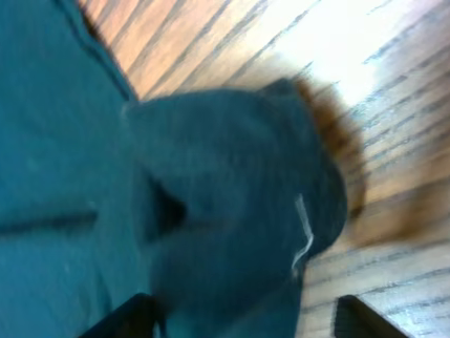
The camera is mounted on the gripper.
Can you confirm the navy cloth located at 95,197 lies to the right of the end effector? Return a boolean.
False
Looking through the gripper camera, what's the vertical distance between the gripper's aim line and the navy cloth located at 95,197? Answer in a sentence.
Aligning the fingers with the navy cloth located at 95,197, as seen in the wrist camera, takes a vertical move of 0.6cm up.
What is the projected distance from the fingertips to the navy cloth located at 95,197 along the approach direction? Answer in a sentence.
The remaining forward travel before the fingers are even with the navy cloth located at 95,197 is 6.0cm.
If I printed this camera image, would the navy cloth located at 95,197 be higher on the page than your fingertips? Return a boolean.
True.
